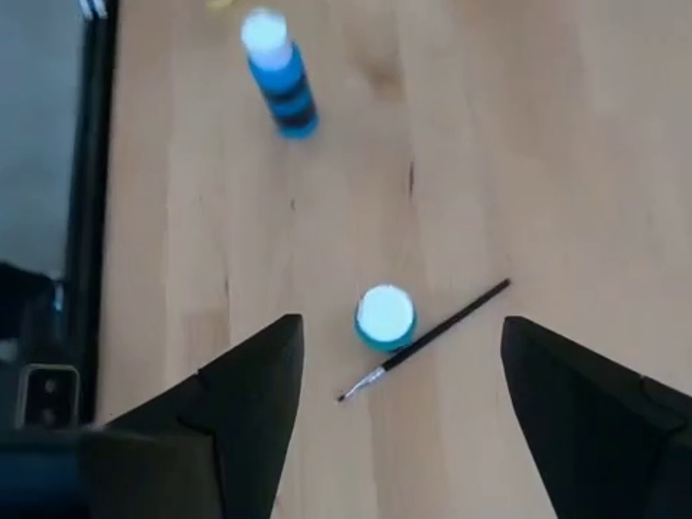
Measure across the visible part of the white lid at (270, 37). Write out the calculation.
True span: about 2.6 cm
Opposite edges: (244, 45), (287, 32)
Apparent span = sqrt((287 - 244)^2 + (45 - 32)^2) = 45 px
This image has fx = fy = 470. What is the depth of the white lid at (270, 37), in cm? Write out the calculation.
Depth = focal length * true span / apparent span = 470 * 2.6 / 45 = 27.2 cm
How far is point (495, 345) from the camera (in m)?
0.32
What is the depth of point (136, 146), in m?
0.37
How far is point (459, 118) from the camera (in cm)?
35.7
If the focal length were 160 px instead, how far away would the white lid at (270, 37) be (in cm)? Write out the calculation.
Depth = focal length * true span / apparent span = 160 * 2.6 / 45 = 9.2 cm
